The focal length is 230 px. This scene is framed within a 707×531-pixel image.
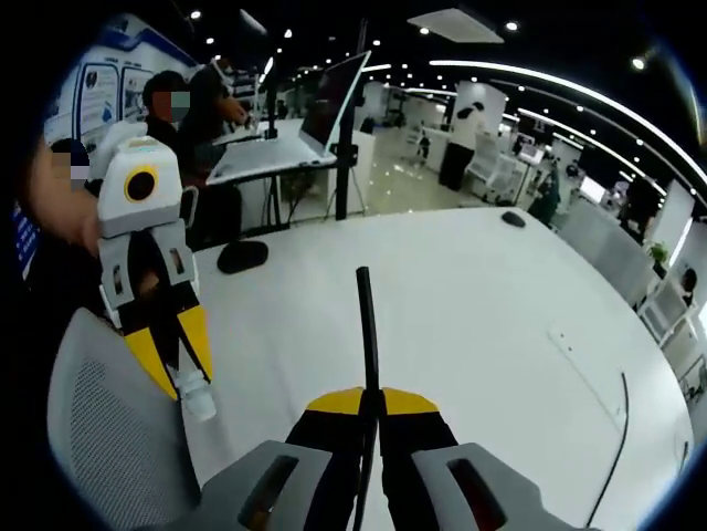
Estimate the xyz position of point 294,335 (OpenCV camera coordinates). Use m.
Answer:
(-0.092, 0.080, 0.294)

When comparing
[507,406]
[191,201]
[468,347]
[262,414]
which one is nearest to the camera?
[262,414]

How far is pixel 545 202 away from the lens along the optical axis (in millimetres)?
1701

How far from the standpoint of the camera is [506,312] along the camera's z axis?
367 mm

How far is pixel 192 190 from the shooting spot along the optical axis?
0.877 metres

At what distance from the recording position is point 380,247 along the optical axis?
0.470 m

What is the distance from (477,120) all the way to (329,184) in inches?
87.44

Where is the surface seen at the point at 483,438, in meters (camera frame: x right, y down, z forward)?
(0.143, 0.195, 0.202)

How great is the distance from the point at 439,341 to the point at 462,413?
111 millimetres

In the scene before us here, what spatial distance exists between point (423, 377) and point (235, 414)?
0.758 feet

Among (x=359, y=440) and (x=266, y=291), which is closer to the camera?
(x=359, y=440)

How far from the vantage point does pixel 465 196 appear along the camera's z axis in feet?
9.995

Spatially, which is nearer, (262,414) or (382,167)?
(262,414)

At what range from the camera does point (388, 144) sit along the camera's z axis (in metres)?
4.470

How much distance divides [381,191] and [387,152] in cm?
212.3

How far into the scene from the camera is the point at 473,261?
474 millimetres

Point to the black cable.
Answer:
[363,316]

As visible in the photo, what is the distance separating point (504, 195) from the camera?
2.375 meters
